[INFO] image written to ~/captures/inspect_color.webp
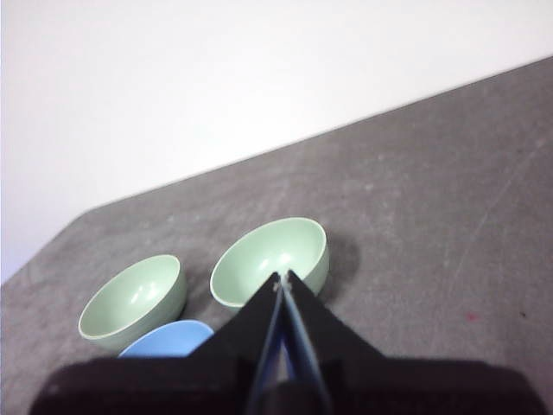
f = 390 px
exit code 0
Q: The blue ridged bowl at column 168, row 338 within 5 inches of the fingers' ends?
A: No
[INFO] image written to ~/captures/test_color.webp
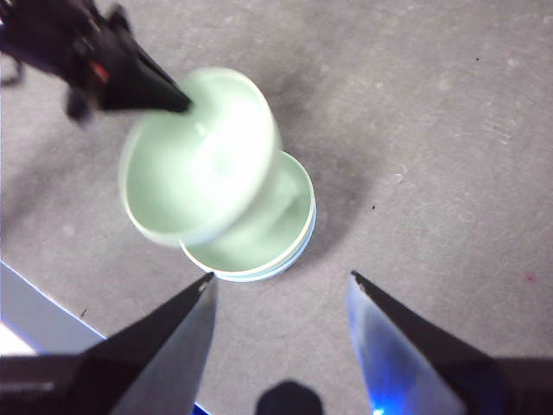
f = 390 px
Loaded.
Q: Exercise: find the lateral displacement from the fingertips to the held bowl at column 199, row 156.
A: Left by 3.0 inches
